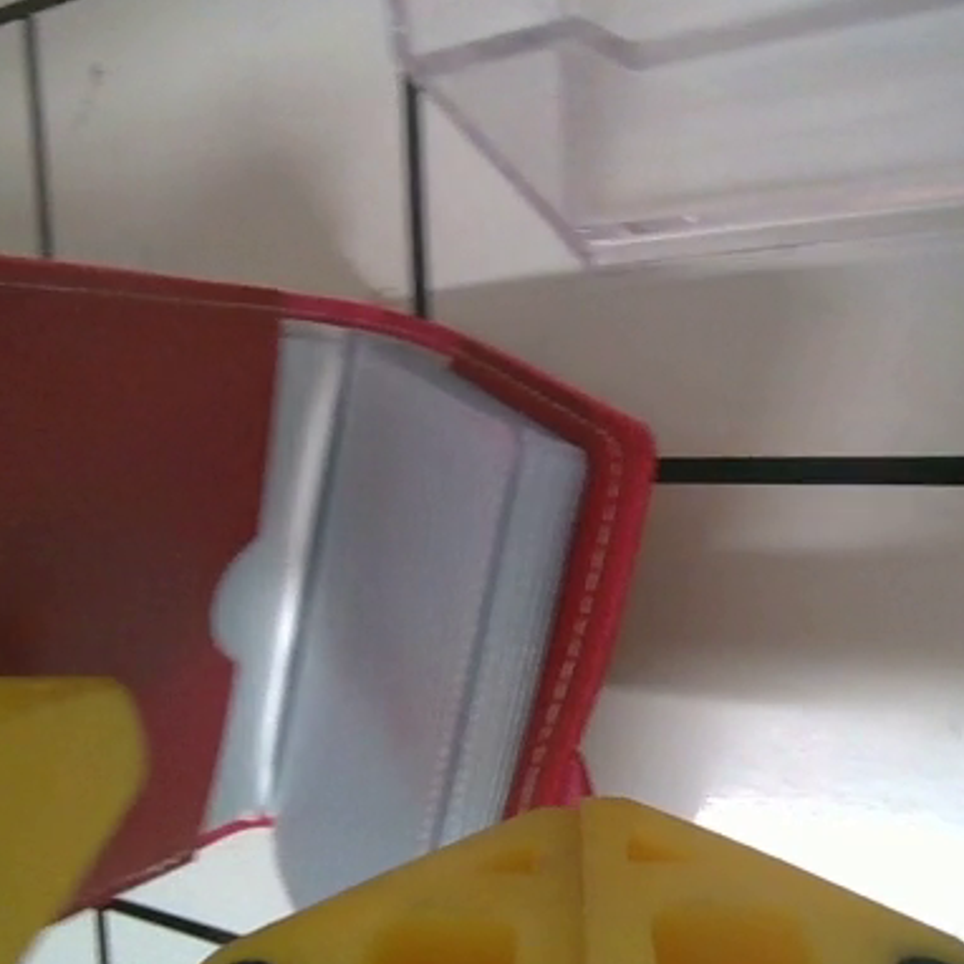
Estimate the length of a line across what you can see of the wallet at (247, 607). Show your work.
Physical span ≈ 9.6 cm
Edges: (218, 836), (287, 295)
Span in the image = sqrt((287 - 218)^2 + (836 - 295)^2) = 545 px
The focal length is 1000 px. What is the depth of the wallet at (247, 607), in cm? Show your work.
Distance = focal length * physical span / span in the image = 1000 * 9.6 / 545 = 17.6 cm
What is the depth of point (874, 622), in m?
0.140
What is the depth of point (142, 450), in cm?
14.0
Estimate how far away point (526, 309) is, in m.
0.162
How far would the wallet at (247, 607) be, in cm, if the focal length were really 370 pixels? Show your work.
Distance = focal length * physical span / span in the image = 370 * 9.6 / 545 = 6.5 cm
